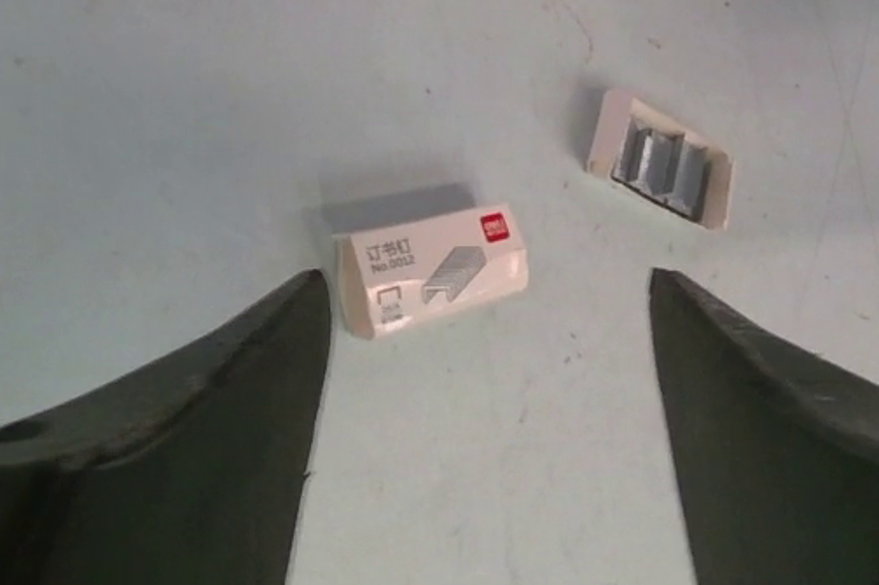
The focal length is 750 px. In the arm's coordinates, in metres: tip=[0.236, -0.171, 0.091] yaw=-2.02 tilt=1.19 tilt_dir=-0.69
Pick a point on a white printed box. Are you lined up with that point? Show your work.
White printed box: pixel (434, 266)
Going straight down, the gripper lands at: (365, 313)
Error right in the image ≈ 0.021 m
Error up in the image ≈ 0.014 m
Image right, in the arm's axes = (cos(yaw), sin(yaw)) = (cos(-2.02), sin(-2.02)) = (-0.434, -0.901)
Image up, in the arm's axes = (-sin(yaw), cos(yaw)) = (0.901, -0.434)
Move = error right × image right + error up × image up = 0.021 × (-0.434, -0.901) + 0.014 × (0.901, -0.434) = (0.003, -0.025) m
New position = tip + move = (0.236, -0.171) + (0.003, -0.025) = (0.239, -0.196) m
Distance to move = √(0.003² + (-0.025)²) = 0.025 m
Lined up (within 0.02 m)? 0.025 ≥ 0.02, so no
